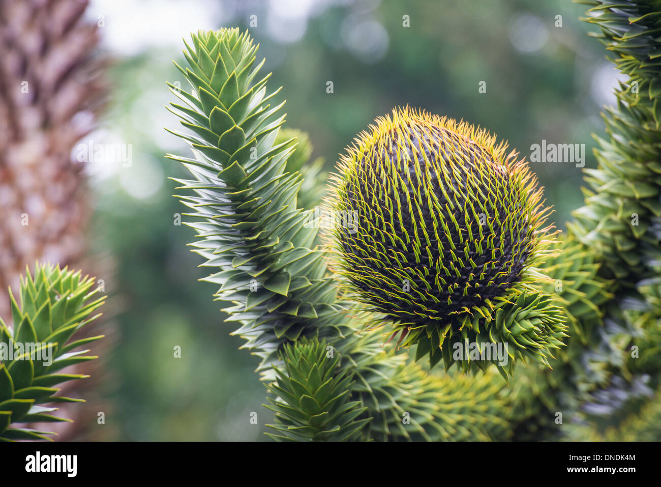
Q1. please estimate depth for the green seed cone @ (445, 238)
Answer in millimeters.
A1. 346

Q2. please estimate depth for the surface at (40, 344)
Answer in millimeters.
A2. 330

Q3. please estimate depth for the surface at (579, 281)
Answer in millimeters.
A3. 436

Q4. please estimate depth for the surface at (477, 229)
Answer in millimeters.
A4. 355

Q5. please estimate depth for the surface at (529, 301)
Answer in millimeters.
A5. 357

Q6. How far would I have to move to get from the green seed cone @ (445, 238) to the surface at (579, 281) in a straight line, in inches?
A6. 6.3

